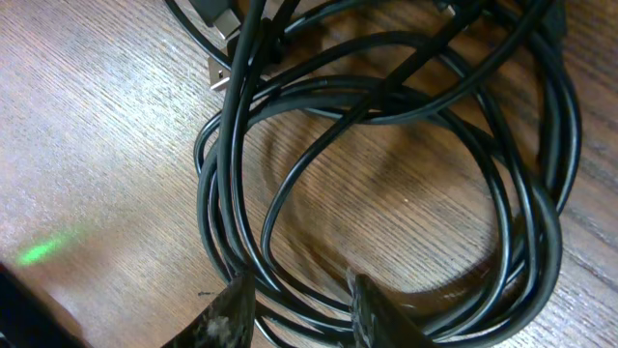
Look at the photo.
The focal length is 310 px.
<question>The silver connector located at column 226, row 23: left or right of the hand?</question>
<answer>left</answer>
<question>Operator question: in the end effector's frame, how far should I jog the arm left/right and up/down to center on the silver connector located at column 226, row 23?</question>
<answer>0.027 metres to the left, then 0.073 metres up</answer>
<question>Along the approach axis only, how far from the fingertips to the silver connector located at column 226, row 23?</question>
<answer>0.044 metres</answer>
